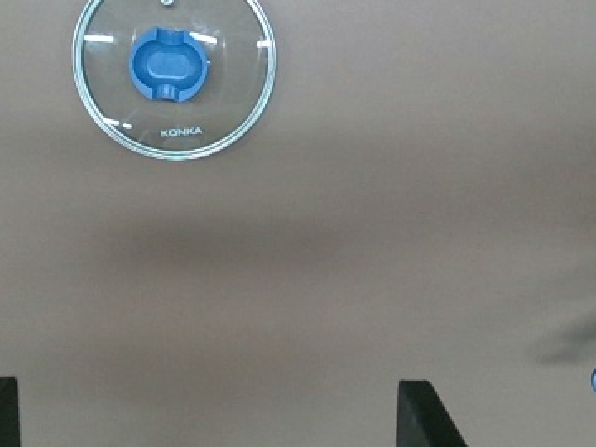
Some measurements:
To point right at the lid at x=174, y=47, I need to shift five centimetres left and eleven centimetres up.
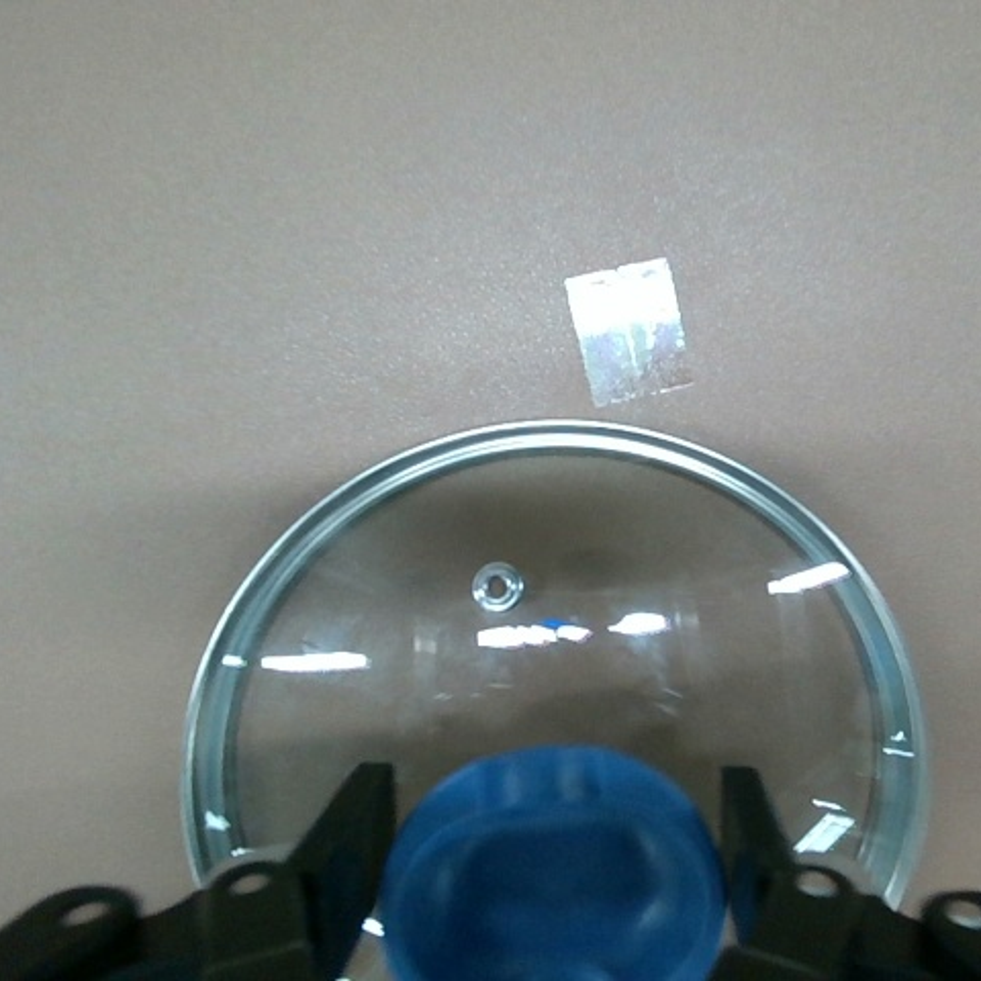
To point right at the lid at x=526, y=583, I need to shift one centimetre left and four centimetres up.
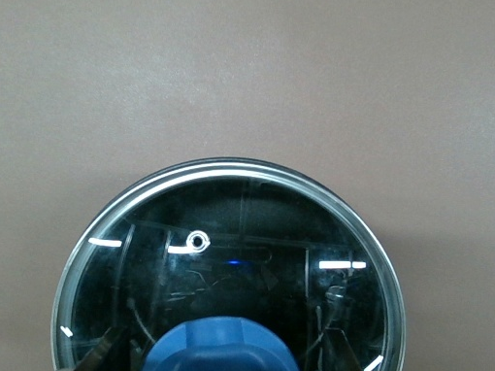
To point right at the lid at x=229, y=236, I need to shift zero centimetres right and four centimetres up.
